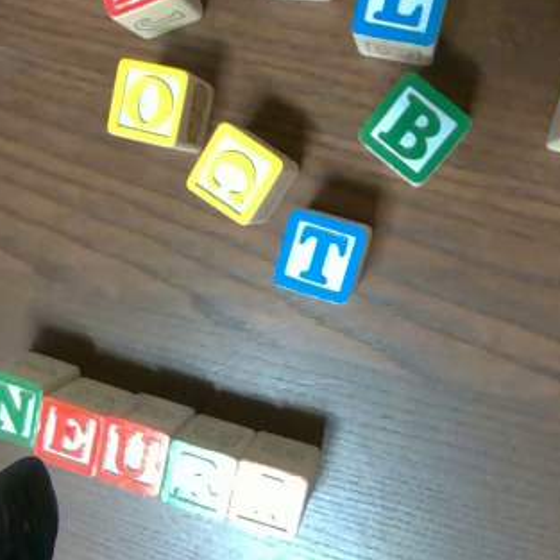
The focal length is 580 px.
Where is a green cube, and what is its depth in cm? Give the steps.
Location: (415, 127)
Endpoints: (387, 163), (442, 95)
Apparent span = sqrt((442 - 387)^2 + (163 - 95)^2) = 87 px
True span: about 3.0 cm
Depth = focal length * true span / apparent span = 580 * 3.0 / 87 = 20.0 cm
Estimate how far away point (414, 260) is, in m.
0.243
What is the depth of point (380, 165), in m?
0.241
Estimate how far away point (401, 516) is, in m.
0.258
